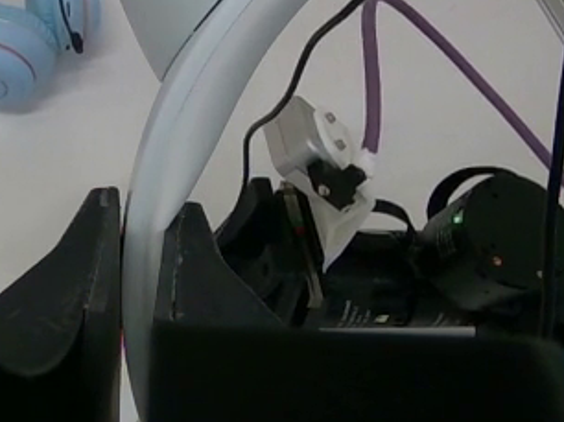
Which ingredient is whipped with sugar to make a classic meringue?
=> Egg whites
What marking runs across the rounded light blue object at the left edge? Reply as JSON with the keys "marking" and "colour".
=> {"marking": "thin curved line", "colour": "reddish"}
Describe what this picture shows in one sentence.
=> Black gripper fingers are around a pale curved band above a whitish surface, with black robot equipment and cables on the right.
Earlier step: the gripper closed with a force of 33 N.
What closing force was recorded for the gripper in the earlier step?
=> The recorded closing force was 33 N.
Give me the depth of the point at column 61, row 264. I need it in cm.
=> It's roughly 10.0 cm from the lens.
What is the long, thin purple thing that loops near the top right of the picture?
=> It is a purple cable.
